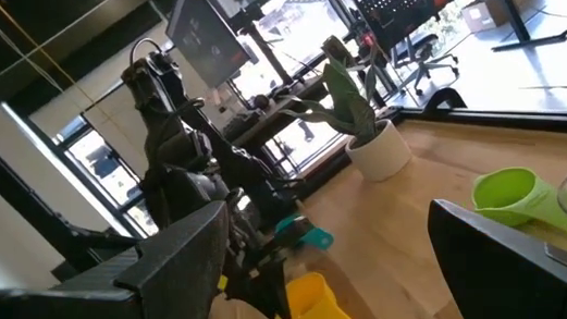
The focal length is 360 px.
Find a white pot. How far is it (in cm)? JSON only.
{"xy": [380, 158], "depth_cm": 61.7}
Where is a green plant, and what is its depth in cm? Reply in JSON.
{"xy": [350, 117], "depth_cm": 60.2}
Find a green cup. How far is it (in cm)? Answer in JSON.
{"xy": [532, 201], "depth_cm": 32.9}
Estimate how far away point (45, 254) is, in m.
3.207
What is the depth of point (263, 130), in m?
1.165
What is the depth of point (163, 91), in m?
0.553
